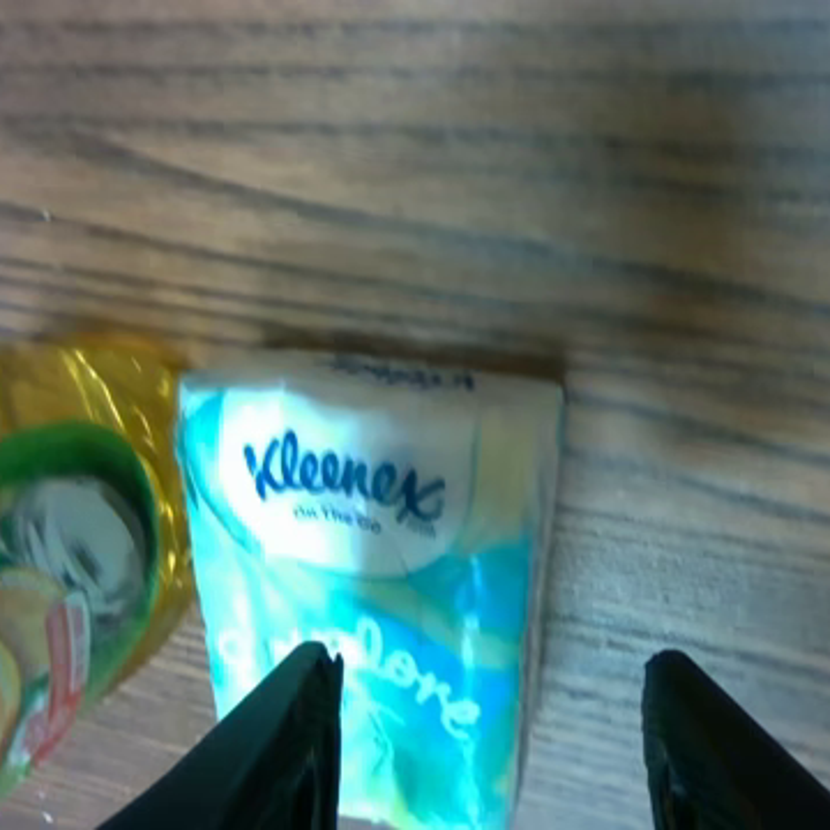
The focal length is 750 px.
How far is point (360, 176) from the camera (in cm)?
11.4
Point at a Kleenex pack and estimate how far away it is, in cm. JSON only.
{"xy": [367, 464], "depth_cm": 10.0}
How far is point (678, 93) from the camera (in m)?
0.10
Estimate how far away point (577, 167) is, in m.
0.11
